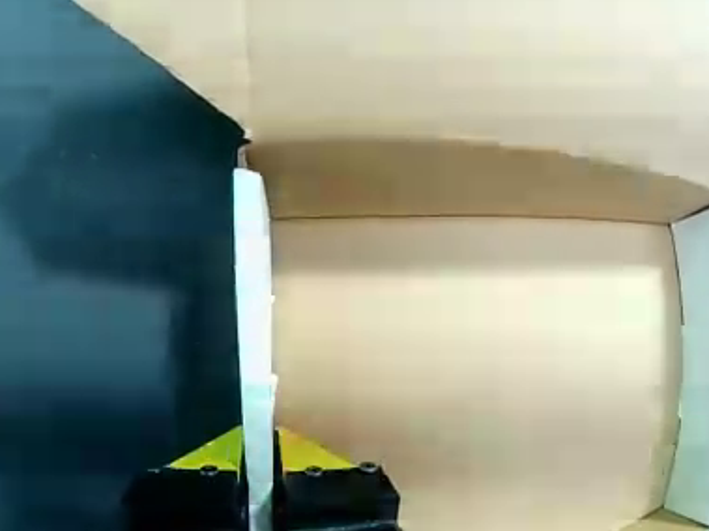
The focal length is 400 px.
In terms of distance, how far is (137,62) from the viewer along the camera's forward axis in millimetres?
126

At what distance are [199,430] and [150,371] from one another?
0.081ft

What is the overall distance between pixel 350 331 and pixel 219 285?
43 mm

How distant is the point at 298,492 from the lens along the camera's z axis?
0.069m

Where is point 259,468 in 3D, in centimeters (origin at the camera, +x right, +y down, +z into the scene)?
(-2.0, 4.7, 8.1)

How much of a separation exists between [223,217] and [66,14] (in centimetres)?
14.7

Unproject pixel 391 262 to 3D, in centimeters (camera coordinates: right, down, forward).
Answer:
(1.2, -0.1, 12.7)

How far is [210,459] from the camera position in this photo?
3.22 inches

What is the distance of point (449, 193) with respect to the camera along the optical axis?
0.383 feet

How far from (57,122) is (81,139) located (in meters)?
0.018

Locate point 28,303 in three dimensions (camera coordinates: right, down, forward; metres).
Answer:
(-0.115, 0.013, 0.106)

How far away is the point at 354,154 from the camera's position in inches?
3.67

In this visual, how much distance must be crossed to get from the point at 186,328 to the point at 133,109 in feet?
0.278

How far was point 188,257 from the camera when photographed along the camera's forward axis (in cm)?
11.6

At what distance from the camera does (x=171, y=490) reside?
65 millimetres

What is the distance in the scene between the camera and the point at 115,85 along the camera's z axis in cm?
12.3

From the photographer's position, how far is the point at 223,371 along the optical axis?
111 mm

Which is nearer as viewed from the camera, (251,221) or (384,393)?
(251,221)

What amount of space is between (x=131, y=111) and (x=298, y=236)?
0.261 feet

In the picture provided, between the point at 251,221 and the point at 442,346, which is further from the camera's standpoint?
the point at 442,346
